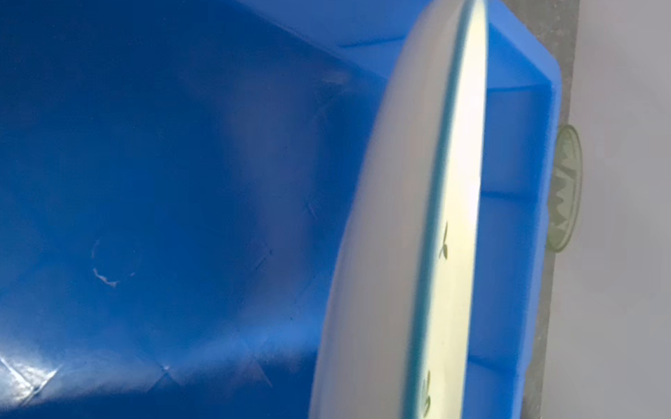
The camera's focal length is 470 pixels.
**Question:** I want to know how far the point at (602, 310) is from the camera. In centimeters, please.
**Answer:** Close to 66.0 cm.

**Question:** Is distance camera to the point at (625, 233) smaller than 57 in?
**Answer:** Yes.

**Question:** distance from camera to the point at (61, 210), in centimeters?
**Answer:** That's 16.8 cm.

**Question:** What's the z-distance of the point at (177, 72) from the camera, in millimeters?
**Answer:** 195 mm or so.

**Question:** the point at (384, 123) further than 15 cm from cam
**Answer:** No.

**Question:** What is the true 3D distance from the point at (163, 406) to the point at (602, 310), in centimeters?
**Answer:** approx 63.0 cm

